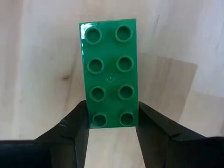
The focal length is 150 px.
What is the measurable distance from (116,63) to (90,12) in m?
0.050

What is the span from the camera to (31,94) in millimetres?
118

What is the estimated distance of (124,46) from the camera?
0.080 metres

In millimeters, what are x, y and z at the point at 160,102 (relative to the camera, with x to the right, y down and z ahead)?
(36, 14, 117)

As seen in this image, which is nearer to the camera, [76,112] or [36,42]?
[76,112]

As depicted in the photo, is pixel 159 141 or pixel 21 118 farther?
pixel 21 118

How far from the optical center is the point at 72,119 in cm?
7.4

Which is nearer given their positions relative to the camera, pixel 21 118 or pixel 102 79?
pixel 102 79

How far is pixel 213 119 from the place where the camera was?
0.119 m

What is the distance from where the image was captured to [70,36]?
4.29 inches

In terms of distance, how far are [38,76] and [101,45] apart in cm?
6.5

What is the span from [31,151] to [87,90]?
0.053 metres

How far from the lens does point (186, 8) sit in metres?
0.105

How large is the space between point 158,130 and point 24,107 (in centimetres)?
10.5

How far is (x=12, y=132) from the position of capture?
0.125 metres

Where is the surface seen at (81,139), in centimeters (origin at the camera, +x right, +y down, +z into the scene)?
(-1.5, 2.7, 7.3)

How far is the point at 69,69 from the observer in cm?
11.4
